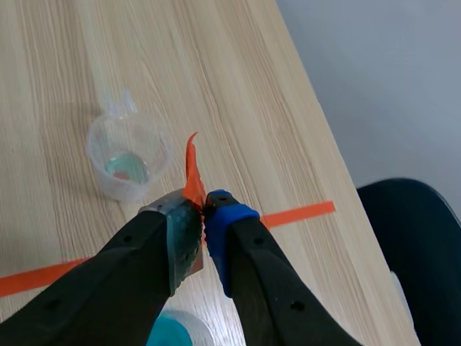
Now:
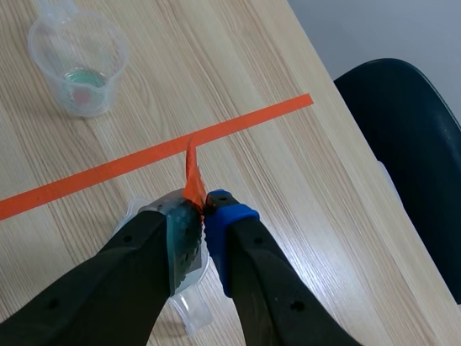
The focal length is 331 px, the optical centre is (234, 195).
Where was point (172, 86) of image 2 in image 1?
[204, 179]
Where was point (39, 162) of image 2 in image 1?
[68, 237]
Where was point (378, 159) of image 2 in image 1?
[391, 269]
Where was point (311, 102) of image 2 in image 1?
[334, 209]
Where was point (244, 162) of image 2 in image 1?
hidden
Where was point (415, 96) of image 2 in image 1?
[435, 219]
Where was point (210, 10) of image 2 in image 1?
[251, 112]
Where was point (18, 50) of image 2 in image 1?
[74, 129]
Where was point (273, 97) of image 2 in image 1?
[298, 200]
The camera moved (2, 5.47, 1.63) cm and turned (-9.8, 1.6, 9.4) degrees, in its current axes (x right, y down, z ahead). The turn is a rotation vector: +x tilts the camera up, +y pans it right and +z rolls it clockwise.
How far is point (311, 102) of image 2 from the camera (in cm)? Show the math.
In image 1: (334, 209)
Lens distortion: small
Corrected for the turn = (334, 209) rotated by (9.8, -1.6, -9.4) degrees = (321, 137)
Parallax in y = 137 - 102 = 35 px
Pixels from centre = 137 - 195 = -58 px
Depth = (focal length × move down - pixels from centre × move ahead) / parallax = (331 × 5.47 - (-58) × 1.63) / 35 = (1810.57 - (-94.54)) / 35 = 1905.11 / 35 = 54.4 cm
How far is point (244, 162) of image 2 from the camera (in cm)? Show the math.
In image 1: hidden, so can't triangulate
Depth ≈ 46.4 cm
